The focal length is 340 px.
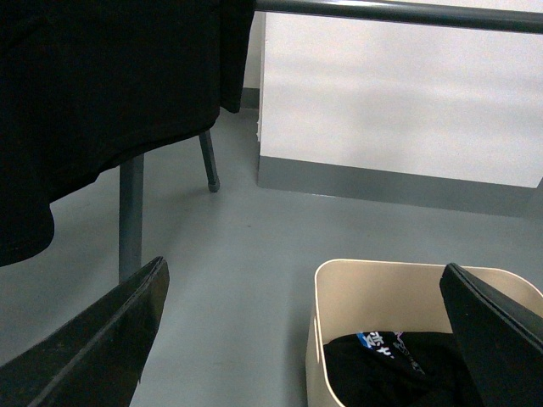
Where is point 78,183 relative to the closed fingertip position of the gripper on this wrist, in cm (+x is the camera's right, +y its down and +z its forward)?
(-20.3, -4.6, 23.7)

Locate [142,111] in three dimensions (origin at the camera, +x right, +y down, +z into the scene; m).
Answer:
(-0.148, -0.112, 0.390)

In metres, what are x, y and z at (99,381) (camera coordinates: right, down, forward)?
(-0.035, 0.035, 0.068)

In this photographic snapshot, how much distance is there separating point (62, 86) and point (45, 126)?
39mm

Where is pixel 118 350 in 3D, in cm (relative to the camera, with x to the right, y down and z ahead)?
(-3.3, 3.1, 7.3)

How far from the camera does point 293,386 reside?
62.0 cm

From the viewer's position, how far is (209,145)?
1016mm

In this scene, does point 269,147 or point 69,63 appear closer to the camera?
point 69,63

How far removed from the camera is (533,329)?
7.1 cm

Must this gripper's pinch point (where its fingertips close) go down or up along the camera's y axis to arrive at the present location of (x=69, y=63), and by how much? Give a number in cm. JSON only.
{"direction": "up", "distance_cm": 14.9}

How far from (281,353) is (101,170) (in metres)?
0.496

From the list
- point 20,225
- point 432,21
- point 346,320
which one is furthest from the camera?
point 346,320

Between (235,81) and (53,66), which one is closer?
(53,66)

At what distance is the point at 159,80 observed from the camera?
39.1 cm

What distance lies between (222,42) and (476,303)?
1.551ft

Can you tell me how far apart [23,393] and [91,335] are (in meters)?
0.014

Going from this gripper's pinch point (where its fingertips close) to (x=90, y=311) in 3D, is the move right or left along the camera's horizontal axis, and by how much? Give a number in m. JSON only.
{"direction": "left", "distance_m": 0.048}

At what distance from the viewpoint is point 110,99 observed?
1.145ft

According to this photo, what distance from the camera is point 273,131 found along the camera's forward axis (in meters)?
1.152

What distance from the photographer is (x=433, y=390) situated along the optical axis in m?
0.564

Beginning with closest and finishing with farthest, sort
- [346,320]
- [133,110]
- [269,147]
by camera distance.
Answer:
[133,110] < [346,320] < [269,147]

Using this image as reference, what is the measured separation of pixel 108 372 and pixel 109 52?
34.3cm

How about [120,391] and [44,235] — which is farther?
[44,235]

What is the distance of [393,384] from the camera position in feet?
1.922

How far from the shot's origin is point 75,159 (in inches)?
12.73

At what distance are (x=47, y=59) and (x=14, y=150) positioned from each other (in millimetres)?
83

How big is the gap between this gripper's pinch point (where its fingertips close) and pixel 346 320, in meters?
0.590
